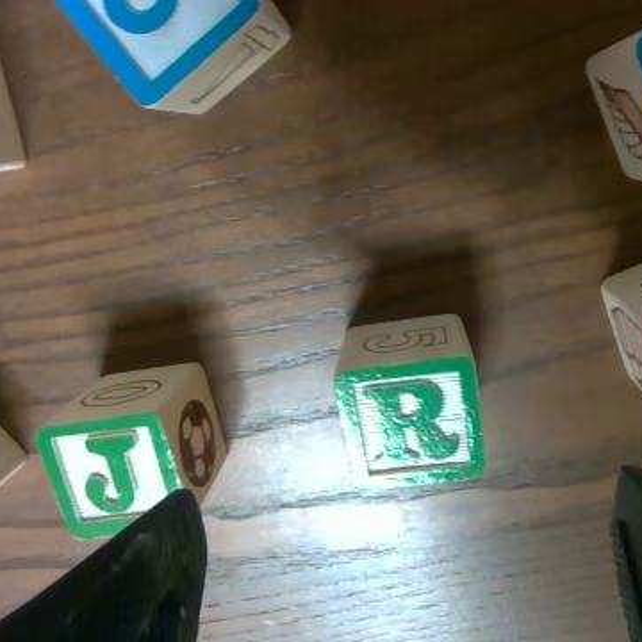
[request] If a scanner read this picture from top to bottom, which of the green-faced block at (407, 386) or the blue-faced block at (181, 47) would get scanned last?
[A] the blue-faced block [B] the green-faced block
[reply] [B] the green-faced block
[request] If this photo were flipped top-to-bottom, would the green-faced block at (407, 386) appear to the left or right of the blue-faced block at (181, 47)?
[A] right [B] left
[reply] [A] right
[request] If this photo were flipped top-to-bottom, would the green-faced block at (407, 386) appear to the left or right of the blue-faced block at (181, 47)?
[A] right [B] left
[reply] [A] right
